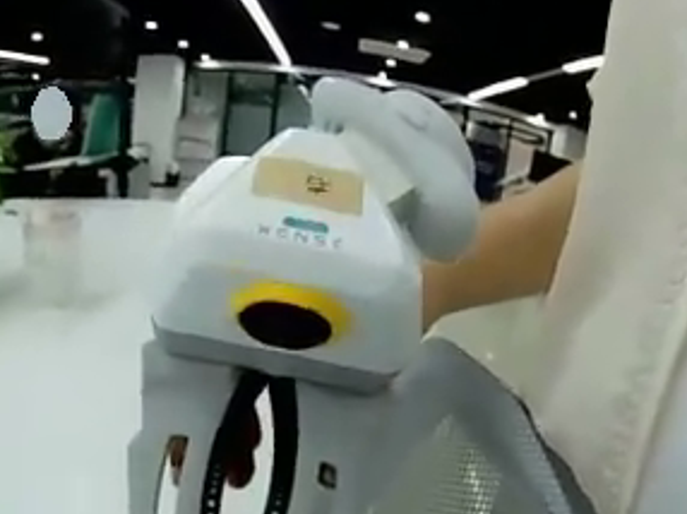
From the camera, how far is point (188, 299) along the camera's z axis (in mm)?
114

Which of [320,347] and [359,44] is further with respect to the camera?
[359,44]

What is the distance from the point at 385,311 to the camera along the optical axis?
0.375 feet

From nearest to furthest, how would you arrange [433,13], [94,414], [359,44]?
1. [94,414]
2. [433,13]
3. [359,44]

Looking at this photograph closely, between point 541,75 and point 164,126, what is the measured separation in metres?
4.014

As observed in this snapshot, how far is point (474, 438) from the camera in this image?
0.261 metres

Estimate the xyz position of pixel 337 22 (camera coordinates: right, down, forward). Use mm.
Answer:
(68, -2266, 4525)

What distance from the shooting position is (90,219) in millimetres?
1263

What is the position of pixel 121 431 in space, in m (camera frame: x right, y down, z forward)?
(-0.189, 0.146, 0.384)

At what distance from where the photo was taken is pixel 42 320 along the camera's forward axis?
57.8 cm

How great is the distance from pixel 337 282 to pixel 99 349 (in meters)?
0.509

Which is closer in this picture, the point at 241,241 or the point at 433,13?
the point at 241,241

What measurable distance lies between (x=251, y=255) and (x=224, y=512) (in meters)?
0.282

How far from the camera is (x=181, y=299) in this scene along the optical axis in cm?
11.5

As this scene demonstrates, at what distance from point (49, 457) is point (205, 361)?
0.935 feet

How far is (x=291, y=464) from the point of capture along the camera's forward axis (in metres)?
0.146

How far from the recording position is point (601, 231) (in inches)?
7.67

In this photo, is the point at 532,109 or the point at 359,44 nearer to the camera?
the point at 359,44

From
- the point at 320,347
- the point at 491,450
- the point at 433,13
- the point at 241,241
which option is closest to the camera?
the point at 241,241

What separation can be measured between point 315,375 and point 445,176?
70 mm

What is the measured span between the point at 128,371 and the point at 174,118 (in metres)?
5.289

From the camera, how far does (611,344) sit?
170 mm

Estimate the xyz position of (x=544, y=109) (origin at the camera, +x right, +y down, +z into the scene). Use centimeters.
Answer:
(235.4, -181.4, 542.7)
